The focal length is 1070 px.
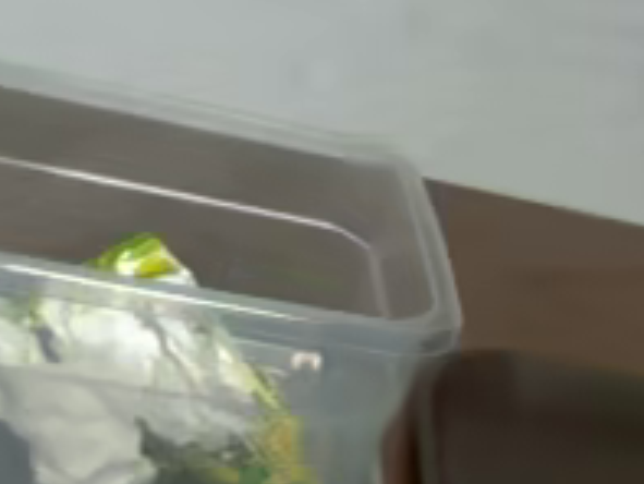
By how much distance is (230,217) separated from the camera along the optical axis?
0.382m

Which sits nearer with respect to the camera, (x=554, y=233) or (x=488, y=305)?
(x=488, y=305)

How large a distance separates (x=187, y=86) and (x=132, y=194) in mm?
224

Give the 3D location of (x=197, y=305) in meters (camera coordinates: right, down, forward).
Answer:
(-0.030, 0.016, 0.262)

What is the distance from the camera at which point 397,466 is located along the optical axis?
383mm

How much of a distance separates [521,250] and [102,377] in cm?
33.1

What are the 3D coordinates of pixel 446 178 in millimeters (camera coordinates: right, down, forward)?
(72, -36, 616)

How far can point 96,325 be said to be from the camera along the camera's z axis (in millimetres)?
267

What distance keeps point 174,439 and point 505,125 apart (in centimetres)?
36.3

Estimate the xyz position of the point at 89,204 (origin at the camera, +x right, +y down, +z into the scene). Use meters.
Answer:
(-0.081, -0.013, 0.378)

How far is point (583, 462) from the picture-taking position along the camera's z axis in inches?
16.04

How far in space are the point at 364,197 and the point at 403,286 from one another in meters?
0.062

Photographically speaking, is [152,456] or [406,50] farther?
[406,50]

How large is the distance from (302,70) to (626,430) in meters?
0.267

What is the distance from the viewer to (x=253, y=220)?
382 mm

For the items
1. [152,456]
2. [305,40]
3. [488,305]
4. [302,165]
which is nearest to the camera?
[152,456]

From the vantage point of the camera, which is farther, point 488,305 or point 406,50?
point 406,50

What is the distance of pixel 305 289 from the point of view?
38.9 cm

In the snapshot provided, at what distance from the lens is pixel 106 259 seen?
37.7 cm

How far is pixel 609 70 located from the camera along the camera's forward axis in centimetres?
58.8

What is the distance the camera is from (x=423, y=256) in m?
0.306

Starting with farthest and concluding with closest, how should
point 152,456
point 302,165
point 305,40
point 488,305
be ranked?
point 305,40
point 488,305
point 302,165
point 152,456

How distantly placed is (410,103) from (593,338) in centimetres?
17.4
